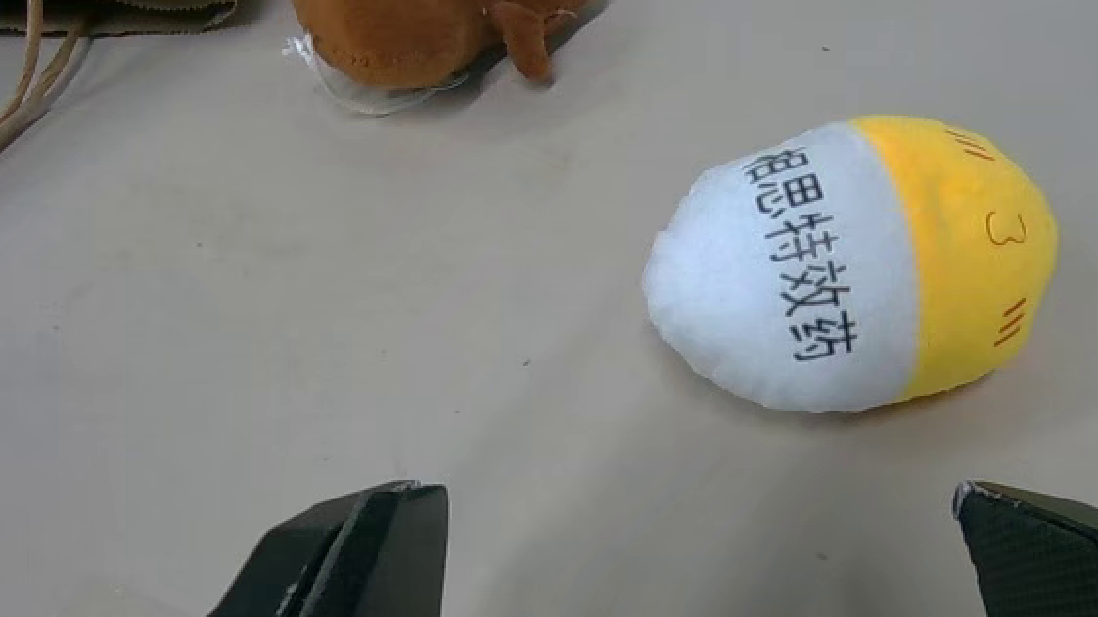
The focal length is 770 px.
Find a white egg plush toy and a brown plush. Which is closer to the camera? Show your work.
White egg plush toy: at (858, 265), depth ~ 15.7 cm
Brown plush: at (394, 20), depth ~ 23.3 cm
Comparison: 15.7 < 23.3
Closer to the camera: white egg plush toy
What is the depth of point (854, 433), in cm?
18.0
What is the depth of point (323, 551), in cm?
7.2
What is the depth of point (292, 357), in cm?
20.8
